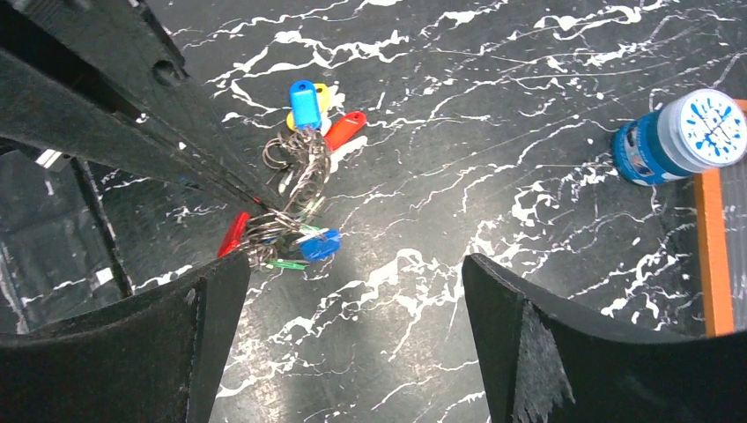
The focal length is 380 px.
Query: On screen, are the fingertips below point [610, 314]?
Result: No.
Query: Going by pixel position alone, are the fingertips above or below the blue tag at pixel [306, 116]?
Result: Below.
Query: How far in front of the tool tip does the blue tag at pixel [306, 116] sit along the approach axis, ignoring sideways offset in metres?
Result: Approximately 0.164 m.
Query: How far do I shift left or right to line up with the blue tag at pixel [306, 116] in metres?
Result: Left by 0.042 m.
